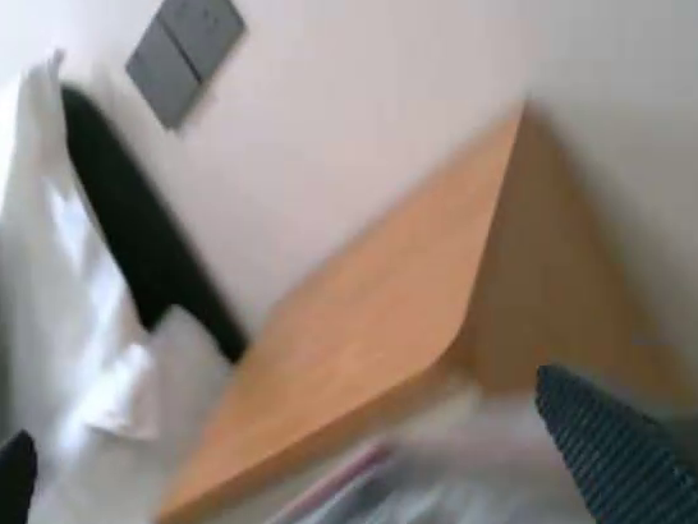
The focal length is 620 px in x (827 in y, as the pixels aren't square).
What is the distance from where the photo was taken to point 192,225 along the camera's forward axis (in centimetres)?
89.7

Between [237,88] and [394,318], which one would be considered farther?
[237,88]

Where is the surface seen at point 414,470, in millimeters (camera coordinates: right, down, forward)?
(23, 57, 229)

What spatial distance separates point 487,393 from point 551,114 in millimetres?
322

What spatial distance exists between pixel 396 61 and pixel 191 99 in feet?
0.913

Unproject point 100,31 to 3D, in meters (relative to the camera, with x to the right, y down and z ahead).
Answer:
(-0.338, -0.237, 0.817)

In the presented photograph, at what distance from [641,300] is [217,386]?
51.4 cm

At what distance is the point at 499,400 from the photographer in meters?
0.430

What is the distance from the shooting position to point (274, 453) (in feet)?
1.632

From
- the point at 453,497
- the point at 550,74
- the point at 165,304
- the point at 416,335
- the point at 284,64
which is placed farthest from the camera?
the point at 165,304

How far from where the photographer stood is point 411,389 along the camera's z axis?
1.363 feet

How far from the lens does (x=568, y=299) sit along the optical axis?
1.856ft

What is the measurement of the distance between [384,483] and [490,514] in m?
0.039

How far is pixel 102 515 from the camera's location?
657 mm

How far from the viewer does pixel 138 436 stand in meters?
0.712

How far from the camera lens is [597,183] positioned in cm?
68.4

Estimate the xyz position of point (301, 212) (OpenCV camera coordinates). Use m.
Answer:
(-0.065, -0.048, 0.825)

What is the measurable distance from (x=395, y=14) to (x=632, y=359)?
0.348 meters

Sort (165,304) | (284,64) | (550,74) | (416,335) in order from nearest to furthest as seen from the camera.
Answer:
(416,335) → (550,74) → (284,64) → (165,304)

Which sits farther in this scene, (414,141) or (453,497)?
(414,141)

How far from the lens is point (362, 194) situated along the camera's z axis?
78.5 cm

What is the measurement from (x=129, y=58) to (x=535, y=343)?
60.0cm

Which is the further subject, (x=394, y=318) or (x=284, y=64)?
(x=284, y=64)
